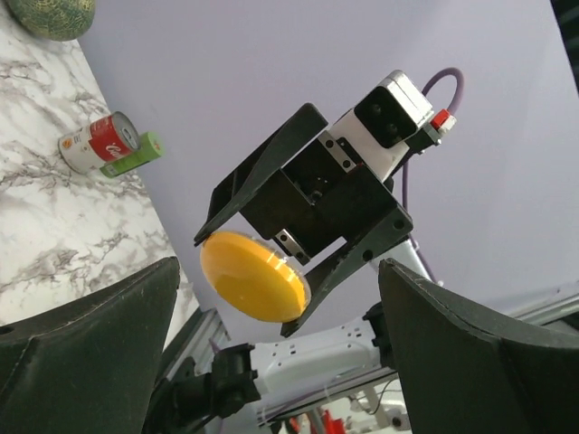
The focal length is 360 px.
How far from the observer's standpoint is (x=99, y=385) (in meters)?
0.090

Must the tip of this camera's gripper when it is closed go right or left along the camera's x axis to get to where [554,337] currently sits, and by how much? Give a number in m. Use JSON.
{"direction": "right", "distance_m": 0.056}

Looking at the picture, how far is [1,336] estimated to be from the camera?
0.235 feet

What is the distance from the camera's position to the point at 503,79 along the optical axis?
75.6 centimetres

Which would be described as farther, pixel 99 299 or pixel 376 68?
pixel 376 68

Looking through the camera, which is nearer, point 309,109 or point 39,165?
point 309,109

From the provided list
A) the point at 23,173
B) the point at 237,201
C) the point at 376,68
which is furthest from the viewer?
the point at 376,68

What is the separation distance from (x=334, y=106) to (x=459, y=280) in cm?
49.2

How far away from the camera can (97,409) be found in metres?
0.089

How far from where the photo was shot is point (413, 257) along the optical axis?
417mm

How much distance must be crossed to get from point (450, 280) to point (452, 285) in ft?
0.043

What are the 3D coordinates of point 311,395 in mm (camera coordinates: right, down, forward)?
(47, 414, 836)

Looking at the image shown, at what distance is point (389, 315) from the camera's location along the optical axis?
131mm

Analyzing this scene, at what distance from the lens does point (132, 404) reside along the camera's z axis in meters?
0.108

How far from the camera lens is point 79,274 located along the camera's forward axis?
1.577ft

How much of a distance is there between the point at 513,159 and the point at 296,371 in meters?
0.651

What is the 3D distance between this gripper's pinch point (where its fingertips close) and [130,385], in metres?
0.068

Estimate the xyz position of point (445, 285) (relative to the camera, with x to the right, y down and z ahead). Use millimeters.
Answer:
(358, 149, 821)

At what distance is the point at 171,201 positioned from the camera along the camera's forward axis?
0.826 m

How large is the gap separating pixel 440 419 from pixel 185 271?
0.821m

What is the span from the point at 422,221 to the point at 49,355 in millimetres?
805

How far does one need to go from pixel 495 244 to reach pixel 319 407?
0.559 meters

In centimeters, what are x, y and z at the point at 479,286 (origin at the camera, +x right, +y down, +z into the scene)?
(43.5, 15.1, 81.8)

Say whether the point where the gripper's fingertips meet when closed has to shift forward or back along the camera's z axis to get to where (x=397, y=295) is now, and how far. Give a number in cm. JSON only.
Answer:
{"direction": "back", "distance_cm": 2.9}

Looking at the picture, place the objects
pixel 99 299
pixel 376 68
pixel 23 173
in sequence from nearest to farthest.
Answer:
1. pixel 99 299
2. pixel 23 173
3. pixel 376 68

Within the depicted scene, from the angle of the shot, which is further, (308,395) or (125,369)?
(308,395)

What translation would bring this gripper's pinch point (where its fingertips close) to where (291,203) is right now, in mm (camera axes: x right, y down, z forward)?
(6, -32, 130)
